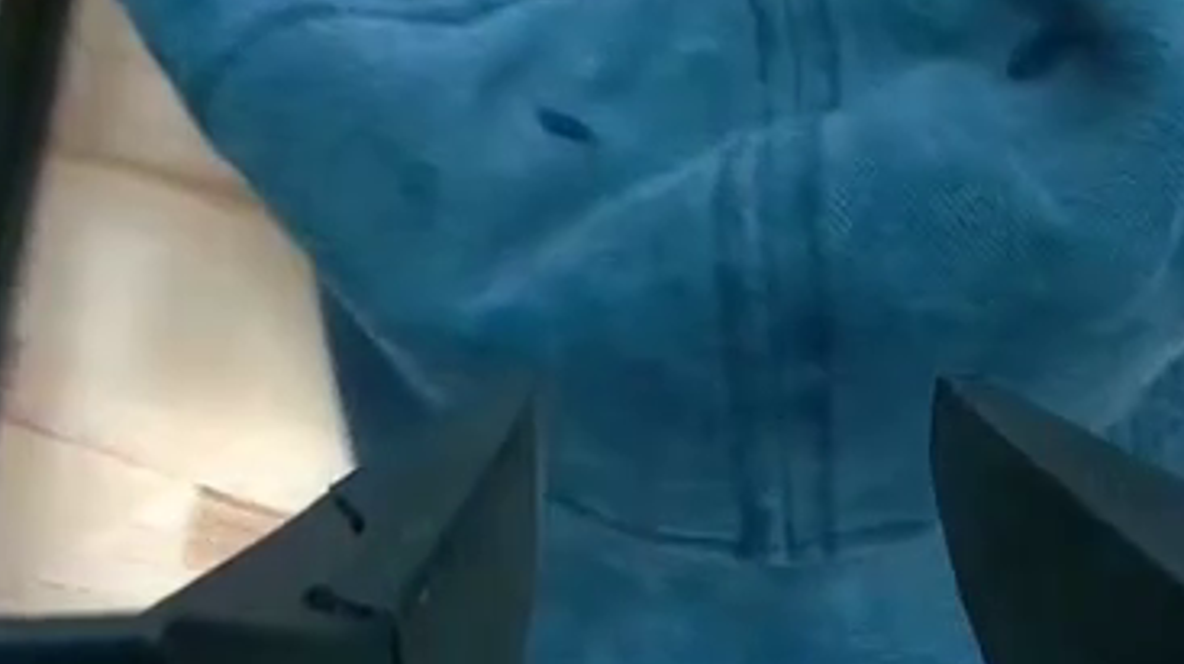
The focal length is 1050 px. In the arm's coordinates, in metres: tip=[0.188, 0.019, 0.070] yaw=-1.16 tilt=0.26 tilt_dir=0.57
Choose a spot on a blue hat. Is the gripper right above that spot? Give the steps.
Blue hat: pixel (840, 195)
Where the gripper would land: (742, 363)
Offset right in the picture ≈ 0.013 m
Offset up in the picture ≈ 0.022 m
Picture right, in the arm's axes = (cos(yaw), sin(yaw)) = (cos(-1.16), sin(-1.16)) = (0.399, -0.917)
Picture up, in the arm's axes = (-sin(yaw), cos(yaw)) = (0.917, 0.399)
Move = offset right × picture right + offset up × picture up = 0.013 × (0.399, -0.917) + 0.022 × (0.917, 0.399) = (0.025, -0.003) m
Target = tip + move = (0.188, 0.019) + (0.025, -0.003) = (0.213, 0.016) m
Length of the move = √(0.025² + (-0.003)²) = 0.025 m
Lined up (within 0.02 m)? 0.025 ≥ 0.02, so no
